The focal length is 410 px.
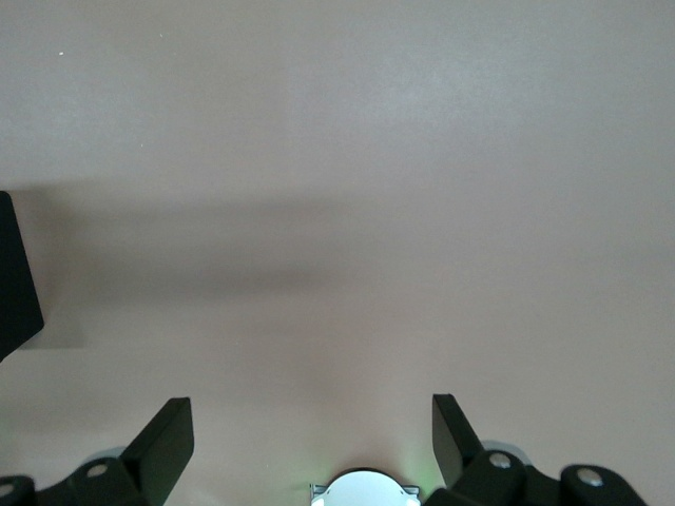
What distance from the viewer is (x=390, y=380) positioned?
2.126 feet

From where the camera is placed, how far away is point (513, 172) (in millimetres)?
551

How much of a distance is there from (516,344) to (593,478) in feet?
1.88

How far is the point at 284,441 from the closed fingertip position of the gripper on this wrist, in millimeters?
594

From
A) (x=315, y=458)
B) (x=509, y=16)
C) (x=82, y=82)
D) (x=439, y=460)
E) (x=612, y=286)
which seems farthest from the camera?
(x=315, y=458)

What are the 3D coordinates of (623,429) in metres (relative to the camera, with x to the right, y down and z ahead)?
(0.457, 0.282, 0.651)

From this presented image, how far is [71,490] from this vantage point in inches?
3.81

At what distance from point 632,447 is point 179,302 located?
0.76 m

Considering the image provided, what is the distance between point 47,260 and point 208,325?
264mm

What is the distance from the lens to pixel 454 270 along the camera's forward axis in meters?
0.59

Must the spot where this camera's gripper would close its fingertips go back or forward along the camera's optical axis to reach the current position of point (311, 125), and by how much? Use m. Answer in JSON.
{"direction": "forward", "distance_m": 0.383}

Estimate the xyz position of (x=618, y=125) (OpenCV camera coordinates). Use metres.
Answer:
(0.364, -0.168, 0.528)

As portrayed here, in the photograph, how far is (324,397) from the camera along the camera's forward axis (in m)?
0.66

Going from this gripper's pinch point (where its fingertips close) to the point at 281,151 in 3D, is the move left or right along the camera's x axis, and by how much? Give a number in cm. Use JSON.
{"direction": "left", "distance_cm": 7.0}

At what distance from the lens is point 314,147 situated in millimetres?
555

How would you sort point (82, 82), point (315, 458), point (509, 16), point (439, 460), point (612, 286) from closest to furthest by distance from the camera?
point (439, 460), point (509, 16), point (82, 82), point (612, 286), point (315, 458)

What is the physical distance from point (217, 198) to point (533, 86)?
448 millimetres

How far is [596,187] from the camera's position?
55.0cm

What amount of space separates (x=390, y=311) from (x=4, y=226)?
22.12 inches

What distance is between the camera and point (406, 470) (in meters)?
0.69

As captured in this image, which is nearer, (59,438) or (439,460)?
(439,460)

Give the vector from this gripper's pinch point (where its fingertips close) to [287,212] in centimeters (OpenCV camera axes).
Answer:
(-6.4, -12.0, 41.8)

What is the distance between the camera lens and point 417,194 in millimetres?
565

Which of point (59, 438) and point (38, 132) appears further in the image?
point (59, 438)

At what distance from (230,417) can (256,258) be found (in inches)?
11.34

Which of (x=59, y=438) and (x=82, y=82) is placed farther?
(x=59, y=438)

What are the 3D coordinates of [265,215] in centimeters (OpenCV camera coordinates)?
(-10.7, -5.6, 58.5)
